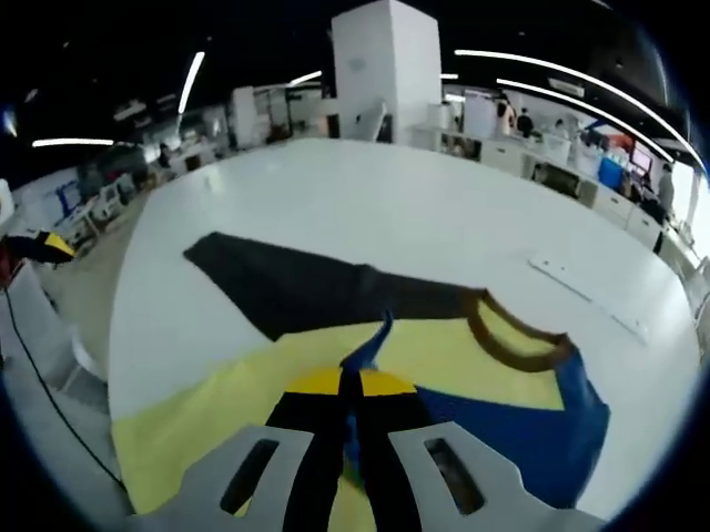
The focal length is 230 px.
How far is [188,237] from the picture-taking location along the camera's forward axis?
0.414 metres

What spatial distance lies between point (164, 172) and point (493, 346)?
239.43 inches

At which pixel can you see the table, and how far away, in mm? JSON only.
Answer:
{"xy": [366, 188], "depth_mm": 540}

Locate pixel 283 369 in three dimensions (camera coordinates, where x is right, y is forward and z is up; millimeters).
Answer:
(-60, 187, -91)

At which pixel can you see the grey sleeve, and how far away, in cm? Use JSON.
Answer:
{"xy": [288, 283], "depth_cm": 28.3}

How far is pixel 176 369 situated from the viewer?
0.180 meters

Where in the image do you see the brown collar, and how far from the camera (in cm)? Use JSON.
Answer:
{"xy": [505, 333], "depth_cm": 19.8}

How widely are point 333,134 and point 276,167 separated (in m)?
2.797

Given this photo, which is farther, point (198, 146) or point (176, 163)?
point (198, 146)

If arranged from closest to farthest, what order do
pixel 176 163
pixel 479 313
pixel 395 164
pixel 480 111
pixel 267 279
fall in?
pixel 479 313
pixel 267 279
pixel 395 164
pixel 480 111
pixel 176 163

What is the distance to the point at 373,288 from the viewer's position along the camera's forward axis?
10.52 inches

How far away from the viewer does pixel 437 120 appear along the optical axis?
1.993 meters

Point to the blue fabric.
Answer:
(521, 432)

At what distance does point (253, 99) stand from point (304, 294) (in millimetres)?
7097

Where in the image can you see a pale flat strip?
(589,294)

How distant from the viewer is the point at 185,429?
12.8cm

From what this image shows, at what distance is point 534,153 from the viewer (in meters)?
1.405

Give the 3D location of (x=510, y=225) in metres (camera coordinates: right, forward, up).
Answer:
(0.312, 0.379, 0.080)

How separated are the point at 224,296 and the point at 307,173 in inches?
21.34

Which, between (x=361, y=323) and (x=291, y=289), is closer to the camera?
(x=361, y=323)

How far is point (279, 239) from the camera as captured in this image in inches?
14.60

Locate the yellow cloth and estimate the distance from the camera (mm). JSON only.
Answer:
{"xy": [211, 421], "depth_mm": 141}

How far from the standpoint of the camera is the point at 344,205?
1.527ft
